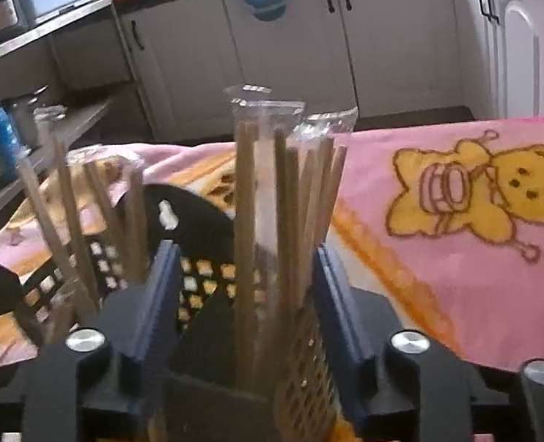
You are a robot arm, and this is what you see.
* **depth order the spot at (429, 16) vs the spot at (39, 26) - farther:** spot at (429, 16)
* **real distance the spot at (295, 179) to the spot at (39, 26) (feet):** 4
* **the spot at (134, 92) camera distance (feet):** 6
